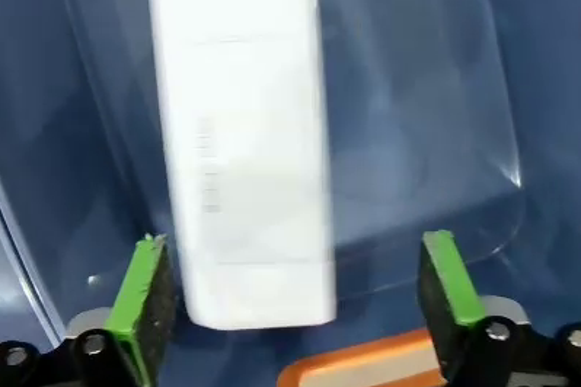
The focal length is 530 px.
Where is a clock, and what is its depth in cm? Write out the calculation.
Location: (243, 131)
Edge pixels: (164, 137), (327, 125)
Apparent span = √((327 − 164)² + (137 − 125)²) = 163 px
True span ≈ 5.2 cm
Depth = focal length × true span / apparent span = 530 × 5.2 / 163 = 16.9 cm
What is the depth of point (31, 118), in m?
0.181
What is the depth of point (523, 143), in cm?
23.3
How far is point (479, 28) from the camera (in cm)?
23.0
